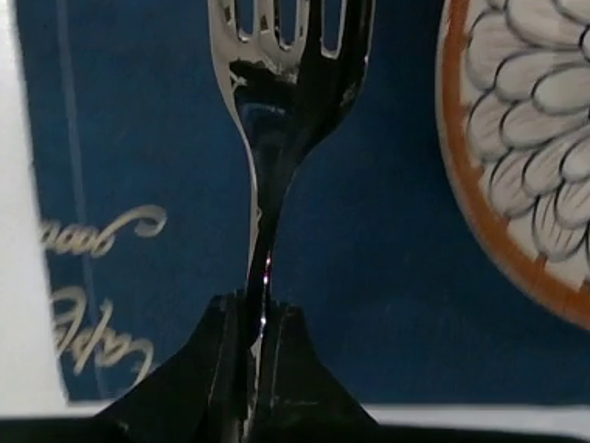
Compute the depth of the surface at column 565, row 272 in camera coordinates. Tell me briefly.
Approximately 222 millimeters.

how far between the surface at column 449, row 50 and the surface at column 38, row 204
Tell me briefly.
My estimate is 163 millimeters.

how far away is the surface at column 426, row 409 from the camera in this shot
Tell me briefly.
The camera is 278 millimeters from the surface at column 426, row 409.

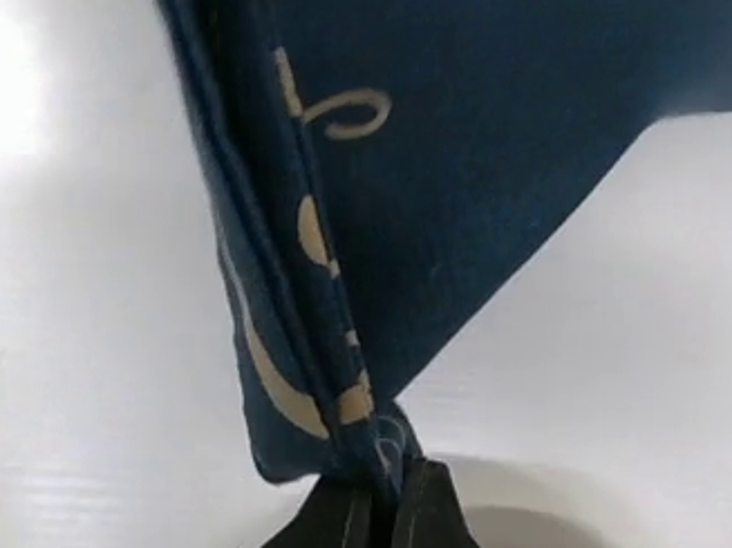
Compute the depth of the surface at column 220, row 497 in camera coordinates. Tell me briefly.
Approximately 300 millimeters.

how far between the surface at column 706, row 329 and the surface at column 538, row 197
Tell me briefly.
My estimate is 91 millimeters.

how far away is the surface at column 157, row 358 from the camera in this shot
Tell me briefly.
The camera is 283 millimeters from the surface at column 157, row 358.

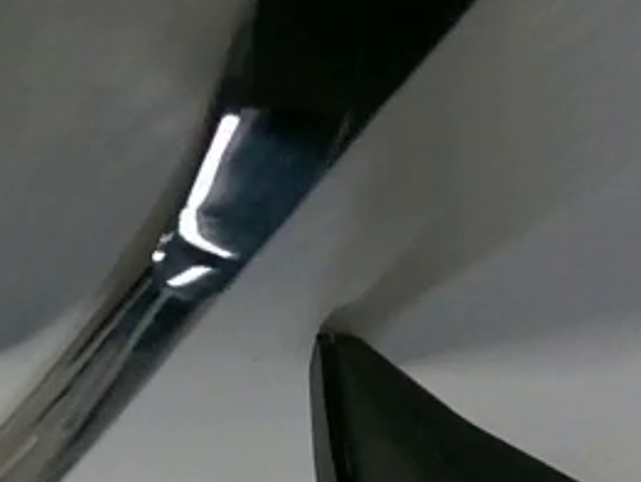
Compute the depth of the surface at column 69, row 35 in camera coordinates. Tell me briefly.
Approximately 105 millimeters.

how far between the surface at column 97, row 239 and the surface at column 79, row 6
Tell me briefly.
My estimate is 37 millimeters.

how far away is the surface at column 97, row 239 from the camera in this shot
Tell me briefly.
The camera is 130 millimeters from the surface at column 97, row 239.

